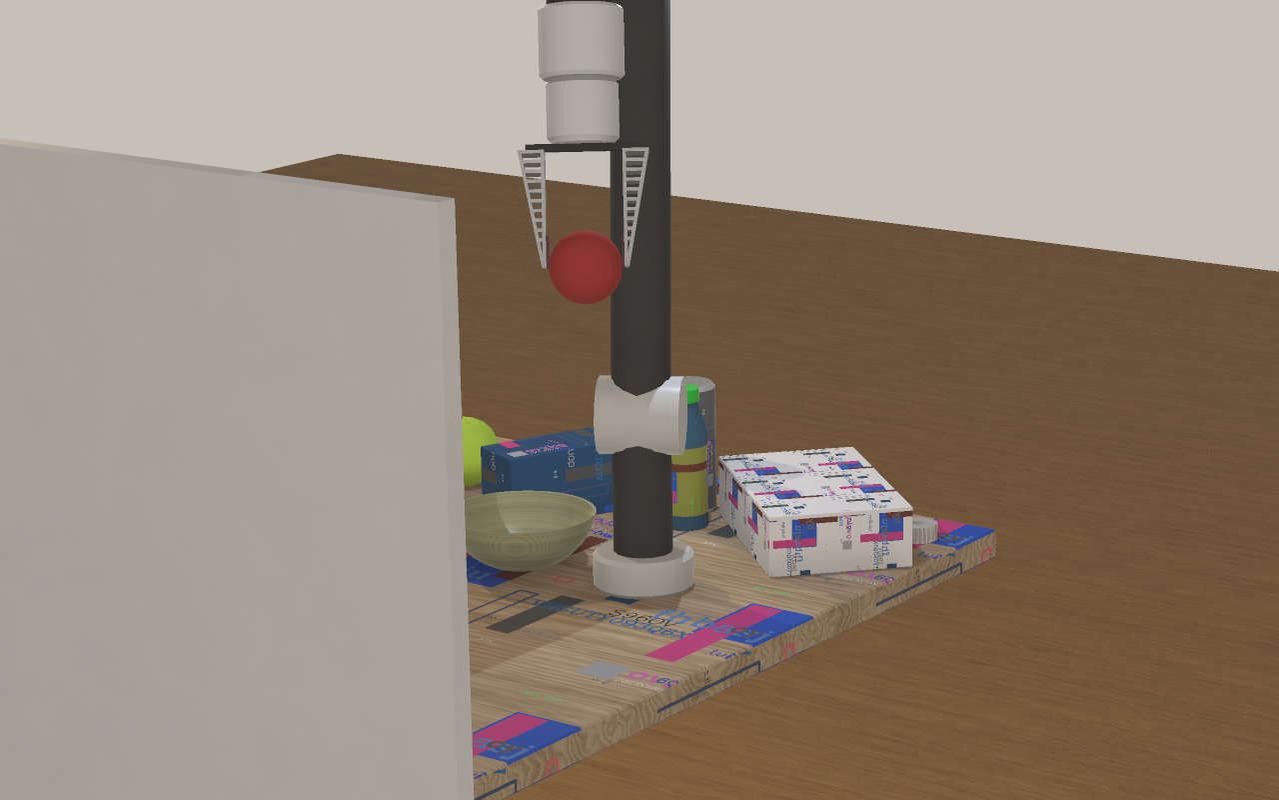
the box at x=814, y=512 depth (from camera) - 10.1 ft
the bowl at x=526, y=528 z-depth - 10.5 ft
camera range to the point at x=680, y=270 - 26.0 ft
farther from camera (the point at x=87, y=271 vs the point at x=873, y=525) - the point at x=873, y=525
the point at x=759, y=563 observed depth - 10.2 ft
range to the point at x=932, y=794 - 15.0 ft
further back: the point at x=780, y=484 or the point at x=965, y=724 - the point at x=965, y=724
